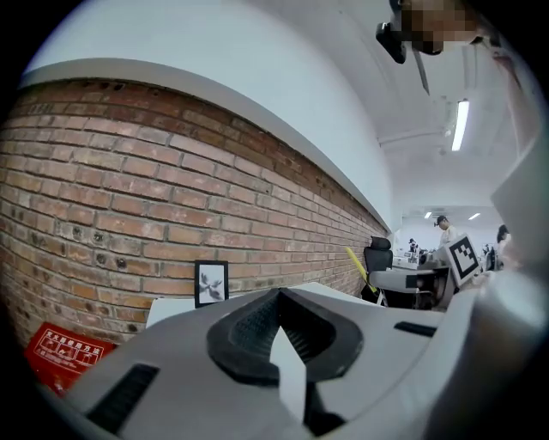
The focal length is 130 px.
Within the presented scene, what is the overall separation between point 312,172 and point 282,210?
13.26 inches

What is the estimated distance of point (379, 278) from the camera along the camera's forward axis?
0.153 metres

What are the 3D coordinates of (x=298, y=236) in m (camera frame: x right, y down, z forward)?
(0.118, 0.081, 0.660)

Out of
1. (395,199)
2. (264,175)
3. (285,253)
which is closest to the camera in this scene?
(264,175)

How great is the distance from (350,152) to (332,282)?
974 mm

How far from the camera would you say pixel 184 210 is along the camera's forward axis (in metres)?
0.359

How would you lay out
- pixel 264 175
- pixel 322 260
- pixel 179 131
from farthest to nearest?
pixel 322 260 → pixel 264 175 → pixel 179 131

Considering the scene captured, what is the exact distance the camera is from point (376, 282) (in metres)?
0.155

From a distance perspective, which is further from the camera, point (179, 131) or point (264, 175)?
point (264, 175)

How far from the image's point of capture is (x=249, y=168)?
1.610 feet

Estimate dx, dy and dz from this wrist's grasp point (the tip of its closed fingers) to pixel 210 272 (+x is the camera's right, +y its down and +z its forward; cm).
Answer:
(-22.0, 11.6, 27.2)

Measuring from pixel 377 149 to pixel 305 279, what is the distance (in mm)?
2191

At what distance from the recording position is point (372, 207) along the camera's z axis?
3.846 ft

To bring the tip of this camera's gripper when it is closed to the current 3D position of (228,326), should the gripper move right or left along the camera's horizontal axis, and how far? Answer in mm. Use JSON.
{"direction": "left", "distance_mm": 33}

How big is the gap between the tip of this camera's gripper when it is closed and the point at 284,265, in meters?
0.523

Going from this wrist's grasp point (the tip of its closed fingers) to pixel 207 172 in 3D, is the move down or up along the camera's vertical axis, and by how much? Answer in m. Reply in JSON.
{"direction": "up", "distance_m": 0.220}

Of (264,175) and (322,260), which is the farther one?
(322,260)

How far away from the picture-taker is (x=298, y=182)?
0.655 metres

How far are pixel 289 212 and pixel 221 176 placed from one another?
0.345m

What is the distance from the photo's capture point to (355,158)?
838 mm

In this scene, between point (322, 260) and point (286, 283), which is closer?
point (286, 283)

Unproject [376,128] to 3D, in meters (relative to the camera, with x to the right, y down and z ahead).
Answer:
(1.873, -1.722, 1.725)

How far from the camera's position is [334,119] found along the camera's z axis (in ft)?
2.153

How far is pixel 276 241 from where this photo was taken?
22.66 inches

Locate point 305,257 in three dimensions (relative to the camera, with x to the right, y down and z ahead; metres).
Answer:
(0.171, 0.203, 0.699)

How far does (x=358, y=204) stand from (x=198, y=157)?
4.544ft

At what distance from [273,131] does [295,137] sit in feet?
0.325
